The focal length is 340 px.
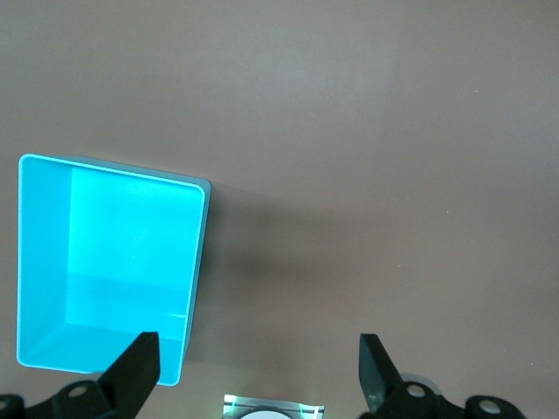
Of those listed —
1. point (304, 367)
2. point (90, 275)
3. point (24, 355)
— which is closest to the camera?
point (24, 355)

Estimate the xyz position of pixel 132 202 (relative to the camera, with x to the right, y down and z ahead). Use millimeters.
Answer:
(-241, -17, 543)

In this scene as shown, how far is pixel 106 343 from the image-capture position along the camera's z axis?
1.833 ft

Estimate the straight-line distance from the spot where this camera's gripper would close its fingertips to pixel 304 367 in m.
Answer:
0.521

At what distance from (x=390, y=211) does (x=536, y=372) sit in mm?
443

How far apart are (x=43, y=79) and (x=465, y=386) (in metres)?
0.903

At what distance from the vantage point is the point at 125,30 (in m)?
0.489

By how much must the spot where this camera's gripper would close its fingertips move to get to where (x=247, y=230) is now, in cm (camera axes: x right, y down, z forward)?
(-4.7, -3.3, 40.0)

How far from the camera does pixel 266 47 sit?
499 mm

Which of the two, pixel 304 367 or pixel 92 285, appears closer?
pixel 92 285

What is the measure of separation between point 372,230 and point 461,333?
0.887ft

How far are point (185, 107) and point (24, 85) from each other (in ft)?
0.790

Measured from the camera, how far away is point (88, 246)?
55.8 cm

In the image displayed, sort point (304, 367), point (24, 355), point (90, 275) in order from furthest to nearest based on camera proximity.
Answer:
point (304, 367)
point (90, 275)
point (24, 355)

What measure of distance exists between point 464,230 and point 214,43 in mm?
503

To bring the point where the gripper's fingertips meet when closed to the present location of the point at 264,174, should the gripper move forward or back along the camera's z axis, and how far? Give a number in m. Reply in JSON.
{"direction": "forward", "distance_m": 0.379}

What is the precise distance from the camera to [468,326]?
0.618m

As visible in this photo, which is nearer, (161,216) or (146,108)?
(146,108)

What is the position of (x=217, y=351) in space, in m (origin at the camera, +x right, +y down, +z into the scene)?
(-0.119, 0.252, 0.616)

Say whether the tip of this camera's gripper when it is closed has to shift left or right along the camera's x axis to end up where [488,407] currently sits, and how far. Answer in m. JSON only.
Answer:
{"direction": "right", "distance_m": 0.068}

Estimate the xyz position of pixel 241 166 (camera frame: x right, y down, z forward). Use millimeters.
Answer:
(-65, -75, 539)

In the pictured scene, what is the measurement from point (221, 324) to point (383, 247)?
12.38 inches

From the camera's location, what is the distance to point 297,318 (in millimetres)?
604

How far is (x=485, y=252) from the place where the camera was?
1.919ft

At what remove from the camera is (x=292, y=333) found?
611 mm

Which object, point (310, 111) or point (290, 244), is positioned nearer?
point (310, 111)

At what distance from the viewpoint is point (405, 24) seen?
1.630 feet
